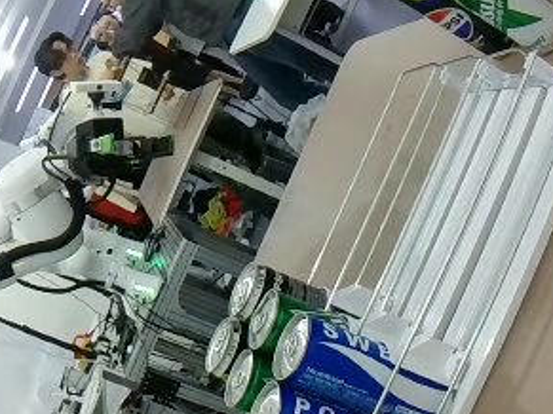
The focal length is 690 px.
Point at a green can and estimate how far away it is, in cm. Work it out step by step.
Pixel: (249, 376)
Opposite edges: (233, 409), (261, 355)
Span in the image = √((261 - 233)² + (409 - 355)²) = 61 px
Real span ≈ 4.9 cm
Depth = focal length · real span / span in the image = 690 · 4.9 / 61 = 55.4 cm
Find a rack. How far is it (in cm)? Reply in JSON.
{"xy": [443, 301], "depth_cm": 57.7}
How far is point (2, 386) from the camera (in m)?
2.913
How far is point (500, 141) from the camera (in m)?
0.581
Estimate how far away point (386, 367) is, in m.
0.485
